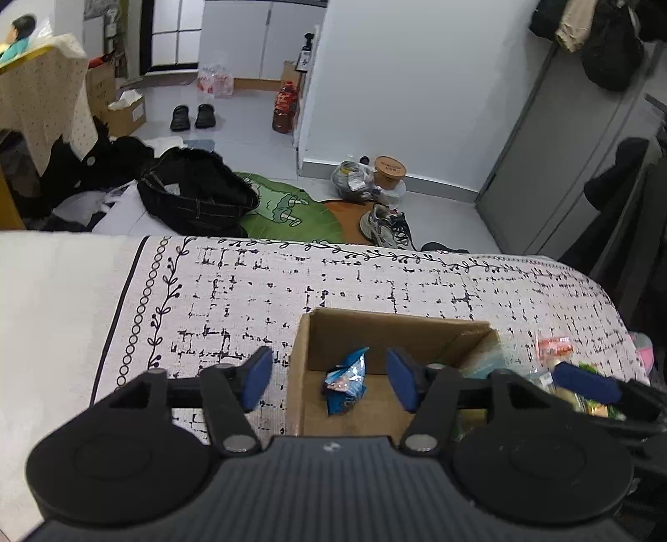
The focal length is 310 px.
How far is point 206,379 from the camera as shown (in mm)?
88

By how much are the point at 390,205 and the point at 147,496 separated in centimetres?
128.4

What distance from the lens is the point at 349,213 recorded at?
1159 millimetres

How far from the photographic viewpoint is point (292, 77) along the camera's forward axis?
1377 millimetres

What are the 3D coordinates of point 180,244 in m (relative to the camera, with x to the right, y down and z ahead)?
(-0.178, -0.041, 0.336)

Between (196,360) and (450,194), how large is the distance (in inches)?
57.44

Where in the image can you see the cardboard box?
(311, 346)

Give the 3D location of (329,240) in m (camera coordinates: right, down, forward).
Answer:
(-0.005, -0.128, 1.047)

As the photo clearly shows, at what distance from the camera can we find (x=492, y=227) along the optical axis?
4.434 ft

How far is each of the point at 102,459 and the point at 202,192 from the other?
0.915m

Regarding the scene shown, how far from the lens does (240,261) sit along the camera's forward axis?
335 mm

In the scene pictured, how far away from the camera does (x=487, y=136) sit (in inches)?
46.88

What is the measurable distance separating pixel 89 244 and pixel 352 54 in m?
1.078

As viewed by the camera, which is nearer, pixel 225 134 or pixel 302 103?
pixel 302 103

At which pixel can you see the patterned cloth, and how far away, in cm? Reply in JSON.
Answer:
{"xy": [354, 284], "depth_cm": 35.4}

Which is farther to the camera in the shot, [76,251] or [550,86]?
[550,86]

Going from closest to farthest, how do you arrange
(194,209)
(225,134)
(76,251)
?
(76,251), (194,209), (225,134)

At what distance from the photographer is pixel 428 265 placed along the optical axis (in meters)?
0.386

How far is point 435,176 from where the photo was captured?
1.369 m
